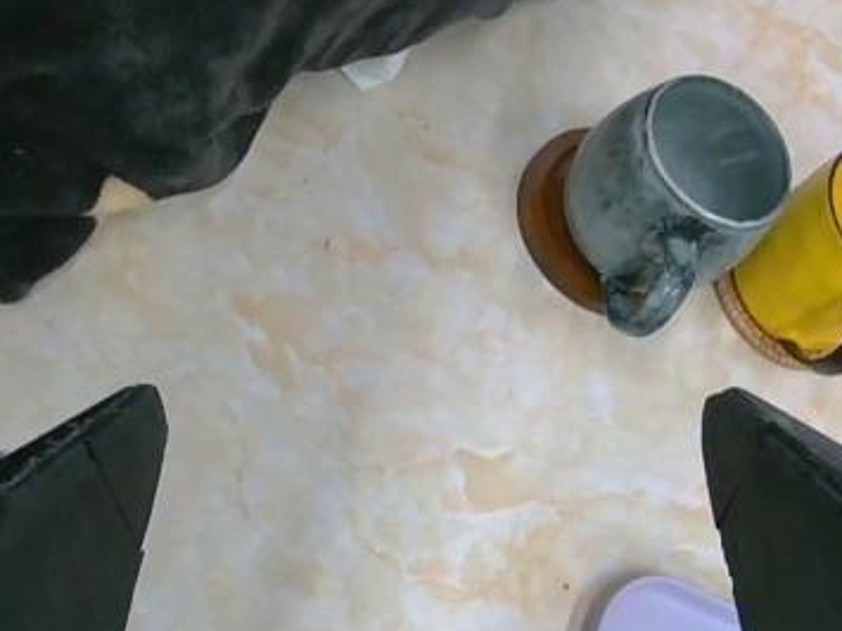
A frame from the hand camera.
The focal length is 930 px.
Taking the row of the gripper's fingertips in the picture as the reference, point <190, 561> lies below it.
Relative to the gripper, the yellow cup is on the right.
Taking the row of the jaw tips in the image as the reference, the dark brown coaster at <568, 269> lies above it.
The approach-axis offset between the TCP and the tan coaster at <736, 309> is 9.4 inches.
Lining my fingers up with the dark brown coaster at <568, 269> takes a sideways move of 2.6 inches right.
